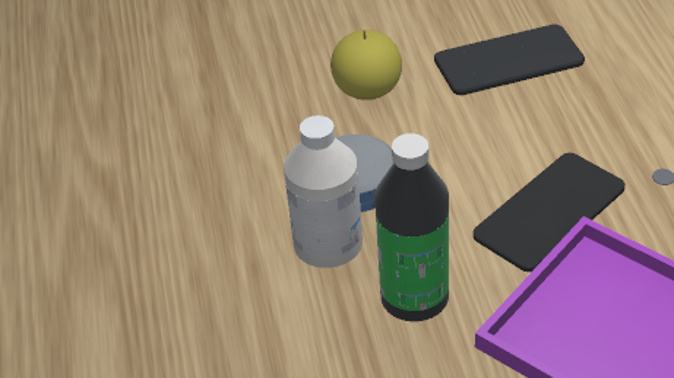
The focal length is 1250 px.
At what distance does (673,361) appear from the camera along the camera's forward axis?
3.496 ft

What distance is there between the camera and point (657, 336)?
3.563ft

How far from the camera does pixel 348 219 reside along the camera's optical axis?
1.142 meters

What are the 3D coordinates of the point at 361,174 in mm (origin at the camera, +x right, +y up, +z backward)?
(24, 14, -1211)

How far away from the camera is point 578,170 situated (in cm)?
123.5

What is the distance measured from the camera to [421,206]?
102.8 centimetres

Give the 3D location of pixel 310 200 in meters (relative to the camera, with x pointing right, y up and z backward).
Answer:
(-0.023, -0.010, -1.114)

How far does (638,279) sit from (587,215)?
8.8 cm

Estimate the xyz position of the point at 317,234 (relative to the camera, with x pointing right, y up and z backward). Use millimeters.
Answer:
(-17, -41, -1143)

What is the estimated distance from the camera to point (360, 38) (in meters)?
1.309

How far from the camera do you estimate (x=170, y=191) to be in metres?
1.262

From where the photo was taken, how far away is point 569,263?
115.4 cm

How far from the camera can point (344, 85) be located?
1315mm
